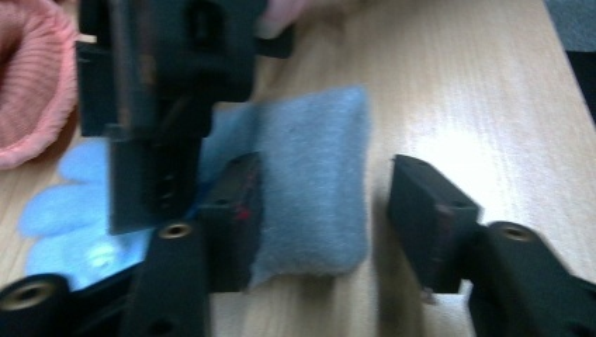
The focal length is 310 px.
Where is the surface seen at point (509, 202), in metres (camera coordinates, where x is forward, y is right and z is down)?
(0.102, 0.072, 0.012)

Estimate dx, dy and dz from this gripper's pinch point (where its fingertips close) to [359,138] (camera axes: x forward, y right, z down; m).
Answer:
(0.000, 0.012, -0.018)

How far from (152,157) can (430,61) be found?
0.120 metres

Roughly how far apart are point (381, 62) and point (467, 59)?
36mm

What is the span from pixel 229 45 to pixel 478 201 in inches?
3.71

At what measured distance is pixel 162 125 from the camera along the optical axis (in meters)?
0.069

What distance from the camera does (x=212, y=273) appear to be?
0.231ft

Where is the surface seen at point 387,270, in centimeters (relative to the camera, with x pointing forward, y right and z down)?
(10.0, 3.0, 3.4)

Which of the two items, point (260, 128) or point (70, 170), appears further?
point (70, 170)

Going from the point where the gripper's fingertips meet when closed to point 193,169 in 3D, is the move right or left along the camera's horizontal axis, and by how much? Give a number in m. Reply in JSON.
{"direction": "left", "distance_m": 0.038}

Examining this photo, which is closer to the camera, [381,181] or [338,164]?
[338,164]

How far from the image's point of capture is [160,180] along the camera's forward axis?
0.263 ft

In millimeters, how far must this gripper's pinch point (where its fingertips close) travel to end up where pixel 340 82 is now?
53

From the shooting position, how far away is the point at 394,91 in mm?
130

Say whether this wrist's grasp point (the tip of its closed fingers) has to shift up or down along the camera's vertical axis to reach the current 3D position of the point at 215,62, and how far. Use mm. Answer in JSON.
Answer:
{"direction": "up", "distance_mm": 30}

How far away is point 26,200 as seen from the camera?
14.1cm

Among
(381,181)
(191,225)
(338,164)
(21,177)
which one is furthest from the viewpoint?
(21,177)

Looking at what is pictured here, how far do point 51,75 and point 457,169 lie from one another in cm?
19.1

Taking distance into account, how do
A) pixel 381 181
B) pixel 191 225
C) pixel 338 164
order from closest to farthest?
pixel 191 225, pixel 338 164, pixel 381 181

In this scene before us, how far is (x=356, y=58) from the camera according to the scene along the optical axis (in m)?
0.142

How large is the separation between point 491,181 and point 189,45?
4.14 inches

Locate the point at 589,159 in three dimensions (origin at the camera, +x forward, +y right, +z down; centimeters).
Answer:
(10.4, 10.0, -0.3)

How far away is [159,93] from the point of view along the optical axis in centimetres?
6.3

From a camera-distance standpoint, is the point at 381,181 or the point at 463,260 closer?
the point at 463,260

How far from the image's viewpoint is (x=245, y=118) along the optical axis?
0.112 m

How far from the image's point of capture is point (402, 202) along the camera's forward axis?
8.5 cm

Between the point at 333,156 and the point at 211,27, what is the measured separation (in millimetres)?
47
